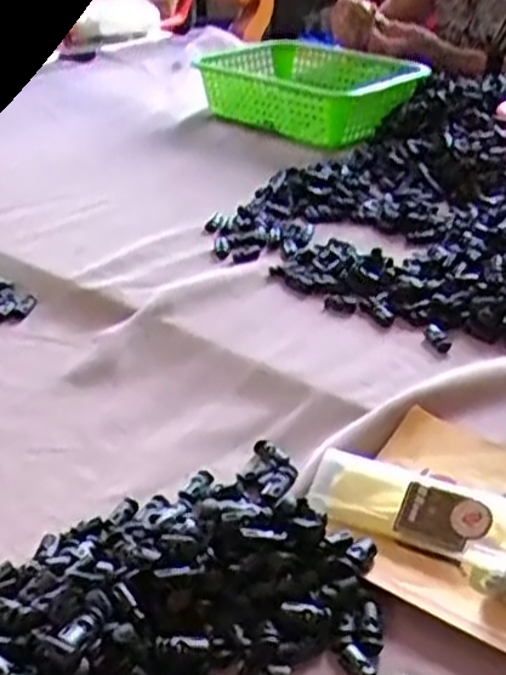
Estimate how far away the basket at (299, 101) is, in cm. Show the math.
Edges: (196, 59), (403, 103)
Physical span ≈ 29.2 cm
Span in pixels = √((403 - 196)² + (103 - 59)²) = 212 px
Focal length ≈ 820 px
Depth = focal length · physical span / span in pixels = 820 · 29.2 / 212 = 112.9 cm
